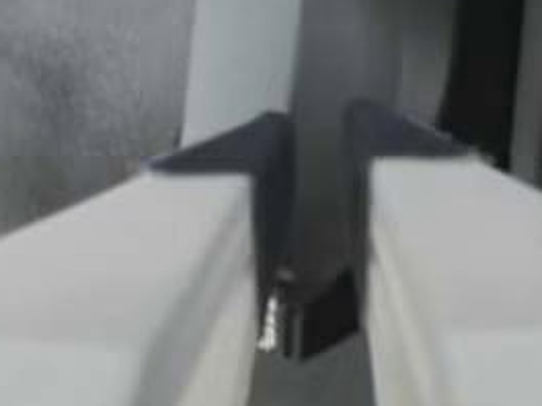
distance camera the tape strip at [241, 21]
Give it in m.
about 0.190 m
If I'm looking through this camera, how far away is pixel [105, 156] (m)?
about 0.306 m
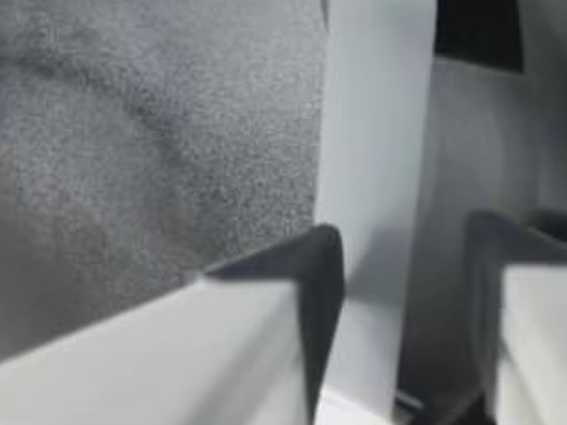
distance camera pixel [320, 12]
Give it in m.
about 0.246 m
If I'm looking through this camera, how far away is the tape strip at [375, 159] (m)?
about 0.162 m
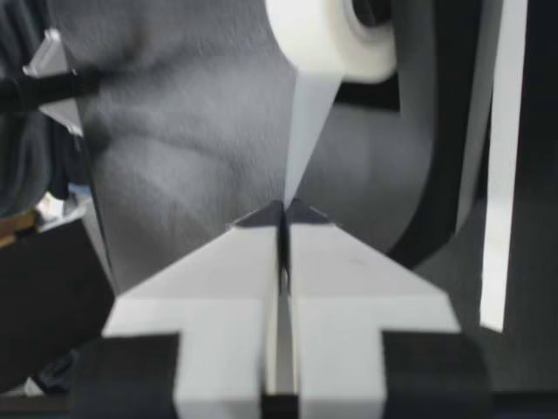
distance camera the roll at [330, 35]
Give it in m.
about 0.145 m
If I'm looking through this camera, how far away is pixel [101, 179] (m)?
about 0.406 m
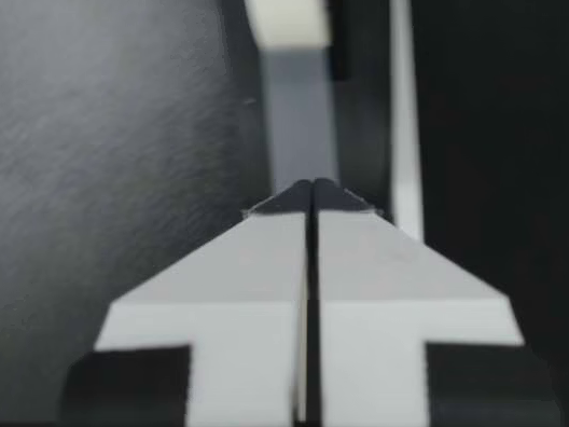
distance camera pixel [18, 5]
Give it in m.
about 0.276 m
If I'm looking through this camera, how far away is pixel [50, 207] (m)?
about 0.288 m
